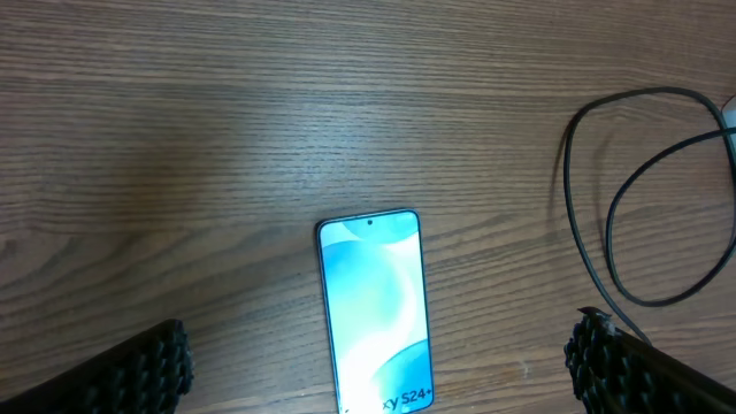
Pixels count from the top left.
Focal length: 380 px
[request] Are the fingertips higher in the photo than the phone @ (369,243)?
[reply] No.
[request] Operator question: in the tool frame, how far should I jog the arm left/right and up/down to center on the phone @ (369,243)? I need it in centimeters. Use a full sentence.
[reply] The sideways and vertical offset from the gripper's axis to the phone @ (369,243) is 0.1 cm to the right and 6.6 cm down.
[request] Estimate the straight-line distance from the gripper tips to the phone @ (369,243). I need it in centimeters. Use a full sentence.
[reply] The separation between the fingertips and the phone @ (369,243) measures 16.8 cm.
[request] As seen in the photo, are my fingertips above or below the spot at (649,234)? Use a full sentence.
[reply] The fingertips appear below the spot at (649,234) in the photo.
